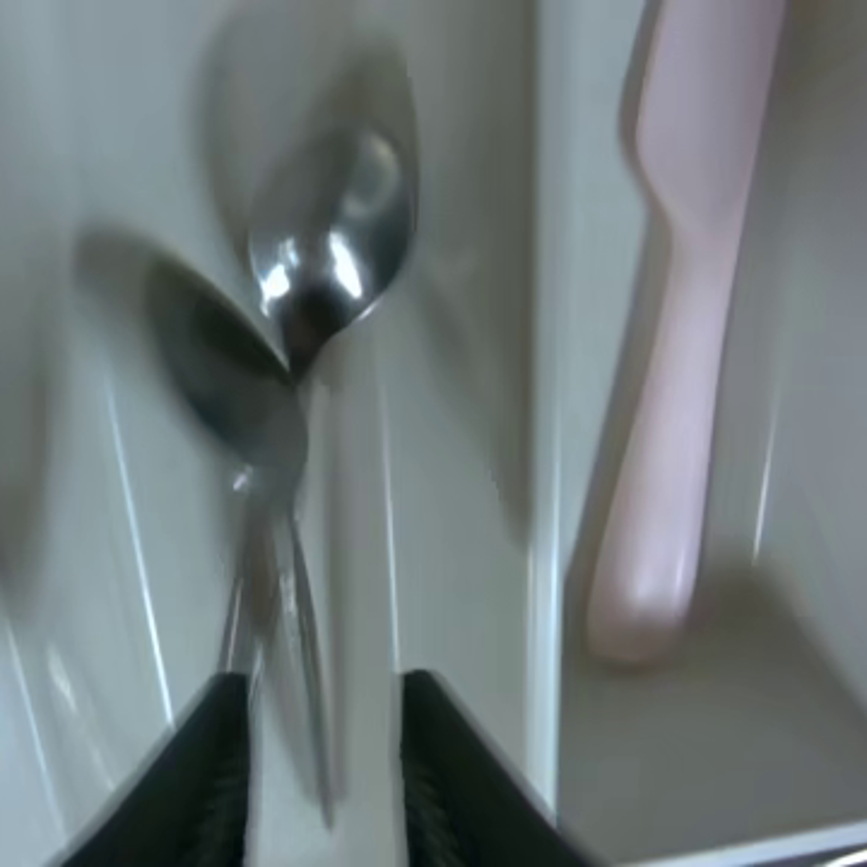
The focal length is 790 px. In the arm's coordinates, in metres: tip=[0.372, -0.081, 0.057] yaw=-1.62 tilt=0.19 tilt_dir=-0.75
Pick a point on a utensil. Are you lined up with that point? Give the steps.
Utensil: at (718, 37)
Spot straight below the gripper: (288, 505)
Gap right in the picture ≈ 0.077 m
Gap up in the picture ≈ 0.087 m
Picture right, in the arm's axes = (cos(yaw), sin(yaw)) = (cos(-1.62), sin(-1.62)) = (-0.049, -0.999)
Picture up, in the arm's axes = (-sin(yaw), cos(yaw)) = (0.999, -0.049)
Move = gap right × picture right + gap up × picture up = 0.077 × (-0.049, -0.999) + 0.087 × (0.999, -0.049) = (0.083, -0.081) m
Target = tip + move = (0.372, -0.081) + (0.083, -0.081) = (0.455, -0.162) m
Distance to move = √(0.083² + (-0.081)²) = 0.116 m
Lined up (within 0.02 m)? 0.116 ≥ 0.02, so no
